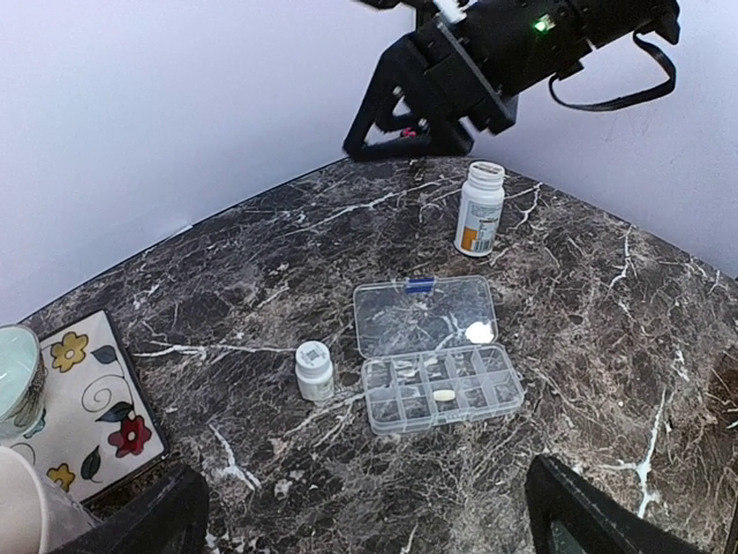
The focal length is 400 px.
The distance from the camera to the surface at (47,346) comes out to 325 millimetres.
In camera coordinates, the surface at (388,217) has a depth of 529 millimetres.
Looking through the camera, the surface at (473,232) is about 439 millimetres away.
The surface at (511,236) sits 496 millimetres from the camera.
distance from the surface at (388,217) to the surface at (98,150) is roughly 392 millimetres
